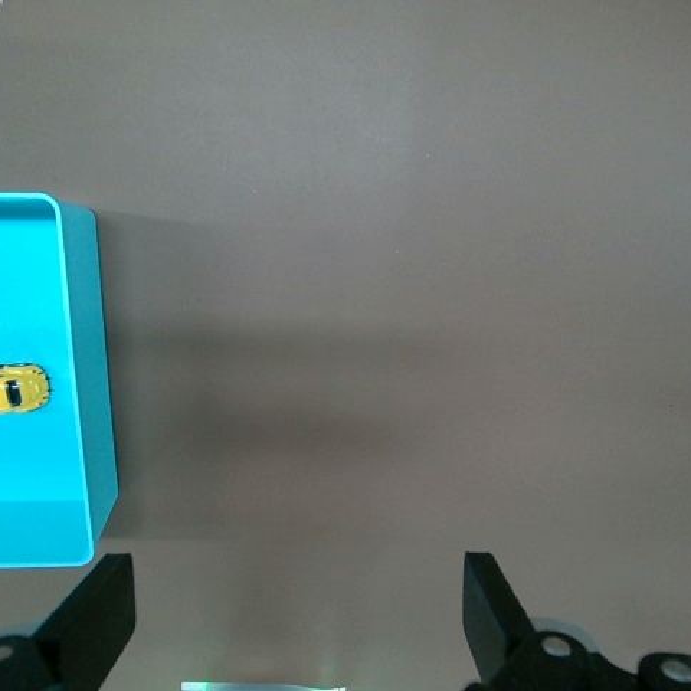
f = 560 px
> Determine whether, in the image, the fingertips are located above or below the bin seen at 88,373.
below
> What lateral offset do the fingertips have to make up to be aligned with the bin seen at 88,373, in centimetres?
left: 20.4 centimetres
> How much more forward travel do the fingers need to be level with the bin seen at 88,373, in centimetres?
31.9 centimetres
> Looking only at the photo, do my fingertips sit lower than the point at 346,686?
no
